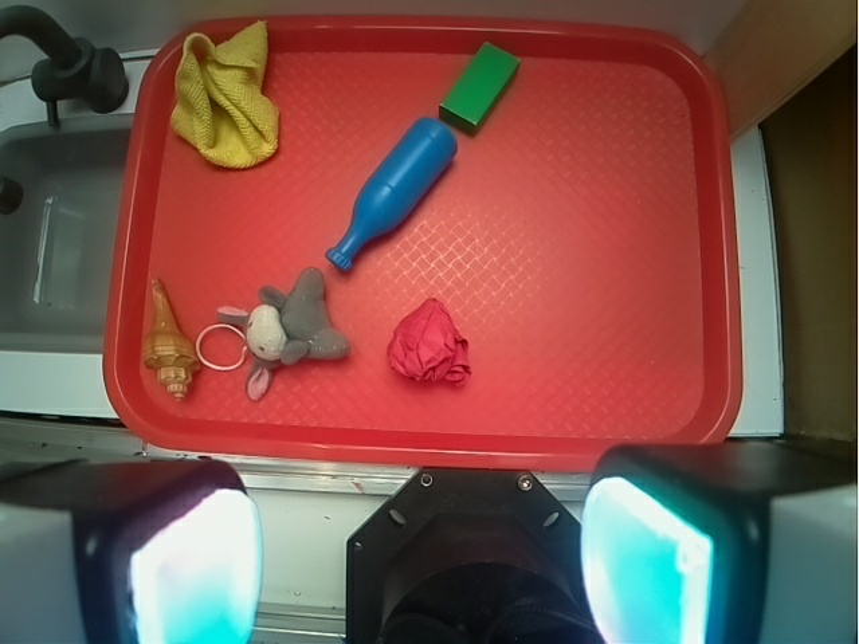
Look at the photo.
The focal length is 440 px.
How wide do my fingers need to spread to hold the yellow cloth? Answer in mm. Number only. 59
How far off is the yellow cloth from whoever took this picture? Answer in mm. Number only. 283
